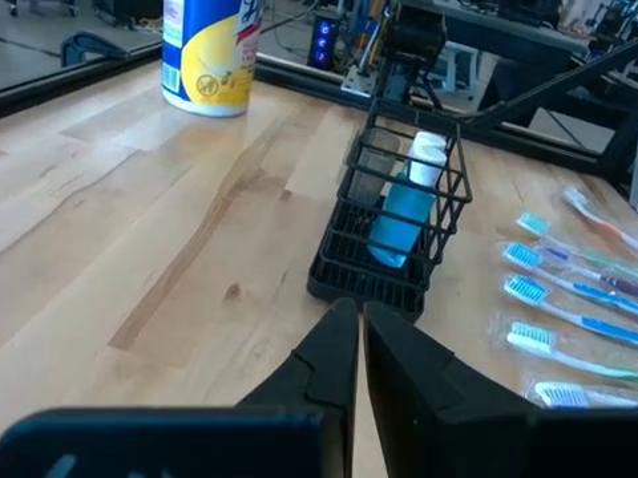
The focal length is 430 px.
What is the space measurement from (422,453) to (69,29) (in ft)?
14.022

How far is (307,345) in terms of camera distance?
0.260 feet

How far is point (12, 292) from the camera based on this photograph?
0.242m

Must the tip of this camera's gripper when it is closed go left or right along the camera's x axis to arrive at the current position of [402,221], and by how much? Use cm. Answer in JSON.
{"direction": "right", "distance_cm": 4.7}

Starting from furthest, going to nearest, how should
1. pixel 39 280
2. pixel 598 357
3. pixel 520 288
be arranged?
pixel 520 288 → pixel 598 357 → pixel 39 280

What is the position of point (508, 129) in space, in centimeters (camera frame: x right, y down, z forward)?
(30.7, -17.8, 69.5)

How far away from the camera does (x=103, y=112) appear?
46.4 centimetres

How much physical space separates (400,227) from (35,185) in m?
0.278

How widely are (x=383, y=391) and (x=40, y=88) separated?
513 mm

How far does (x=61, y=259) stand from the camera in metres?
0.272

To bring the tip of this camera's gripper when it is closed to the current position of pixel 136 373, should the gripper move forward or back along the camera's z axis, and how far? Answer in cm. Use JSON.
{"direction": "forward", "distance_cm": 10.9}

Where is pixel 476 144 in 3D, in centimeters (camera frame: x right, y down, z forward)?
(24.6, -14.9, 67.2)

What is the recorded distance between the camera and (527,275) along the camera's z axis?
380 mm

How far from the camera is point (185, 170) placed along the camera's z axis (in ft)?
1.319

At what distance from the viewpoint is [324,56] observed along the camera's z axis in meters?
3.578

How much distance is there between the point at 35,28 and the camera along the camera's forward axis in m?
3.287

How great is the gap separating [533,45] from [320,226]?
0.859m

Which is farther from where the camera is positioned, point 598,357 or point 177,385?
point 598,357

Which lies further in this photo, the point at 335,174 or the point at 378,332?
the point at 335,174

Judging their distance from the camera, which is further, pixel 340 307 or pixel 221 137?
pixel 221 137

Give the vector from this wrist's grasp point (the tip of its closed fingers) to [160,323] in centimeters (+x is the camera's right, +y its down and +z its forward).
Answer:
(-10.3, 2.9, 13.9)

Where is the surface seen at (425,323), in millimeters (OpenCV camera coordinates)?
(75, 59, 300)

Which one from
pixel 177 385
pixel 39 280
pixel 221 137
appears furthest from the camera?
pixel 221 137

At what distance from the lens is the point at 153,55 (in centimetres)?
64.7

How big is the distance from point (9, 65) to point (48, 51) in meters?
0.395

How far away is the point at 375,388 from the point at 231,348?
0.168 meters

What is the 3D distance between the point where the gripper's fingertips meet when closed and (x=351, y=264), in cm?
19.9
